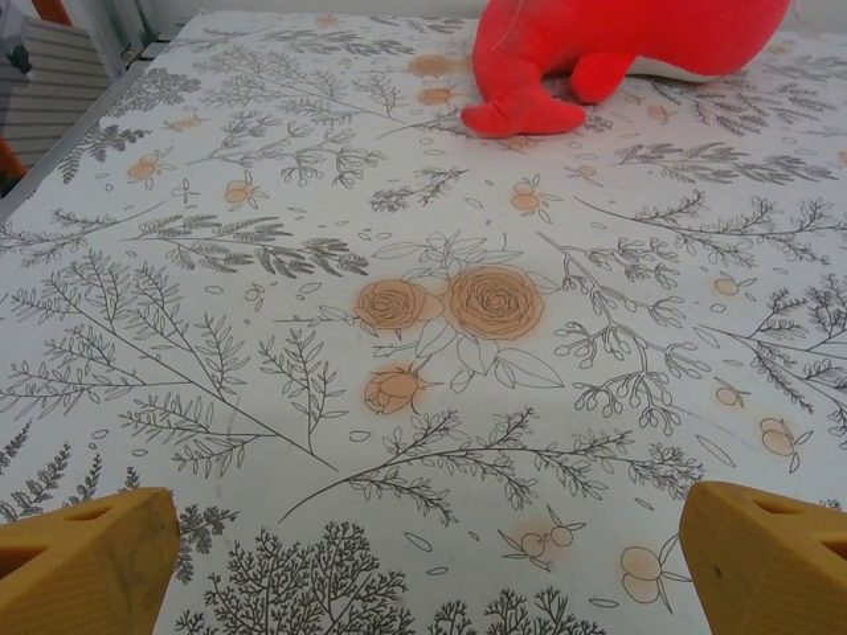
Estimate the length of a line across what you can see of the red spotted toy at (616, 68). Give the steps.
Real size ≈ 15.4 cm
Edge pixels: (474, 68), (739, 68)
Size in the image = 739 − 474 = 265 px
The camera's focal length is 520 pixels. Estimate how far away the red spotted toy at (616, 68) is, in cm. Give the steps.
Distance from the camera = focal length × real size / size in the image = 520 × 15.4 / 265 = 30.2 cm
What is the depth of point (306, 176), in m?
0.263
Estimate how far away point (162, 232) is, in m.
0.237
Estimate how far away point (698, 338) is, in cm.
19.8
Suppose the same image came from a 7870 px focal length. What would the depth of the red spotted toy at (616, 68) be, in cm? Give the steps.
Distance from the camera = focal length × real size / size in the image = 7870 × 15.4 / 265 = 457.4 cm
